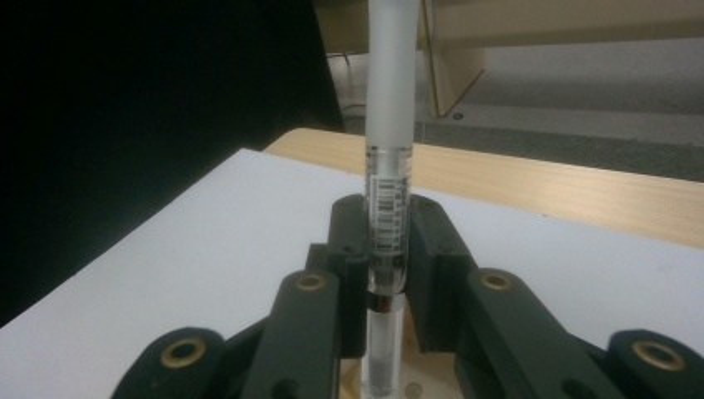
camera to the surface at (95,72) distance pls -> Around 77.0cm.
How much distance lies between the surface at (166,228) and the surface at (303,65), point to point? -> Roughly 95.4cm in a straight line.
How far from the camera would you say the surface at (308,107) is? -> About 127.0cm.
